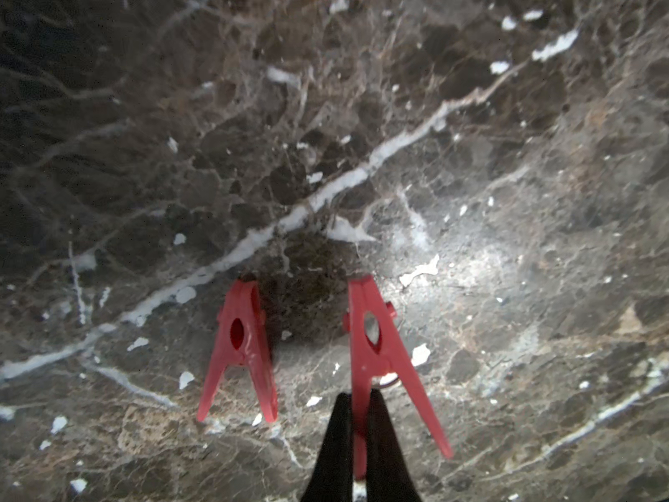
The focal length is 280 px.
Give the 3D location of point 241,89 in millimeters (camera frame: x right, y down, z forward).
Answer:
(-31, -51, 96)

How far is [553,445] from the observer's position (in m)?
0.145

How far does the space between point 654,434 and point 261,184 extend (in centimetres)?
24.0

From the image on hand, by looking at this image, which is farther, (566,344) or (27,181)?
(566,344)

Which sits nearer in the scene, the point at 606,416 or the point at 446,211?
the point at 446,211

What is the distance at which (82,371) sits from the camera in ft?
0.397

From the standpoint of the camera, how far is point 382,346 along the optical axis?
81 millimetres

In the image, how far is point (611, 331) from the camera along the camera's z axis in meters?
0.128

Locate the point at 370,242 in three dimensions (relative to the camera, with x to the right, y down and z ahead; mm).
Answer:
(15, -3, 112)

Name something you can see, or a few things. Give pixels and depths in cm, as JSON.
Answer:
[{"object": "red pin", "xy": [383, 347], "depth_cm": 8.1}]

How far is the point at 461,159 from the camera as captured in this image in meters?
0.105

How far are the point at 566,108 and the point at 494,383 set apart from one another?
4.59 inches

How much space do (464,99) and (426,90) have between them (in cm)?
1.5

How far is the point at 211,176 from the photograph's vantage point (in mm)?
103

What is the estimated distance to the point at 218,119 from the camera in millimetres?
99

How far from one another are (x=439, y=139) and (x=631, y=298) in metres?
0.120

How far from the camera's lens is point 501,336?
0.126 m
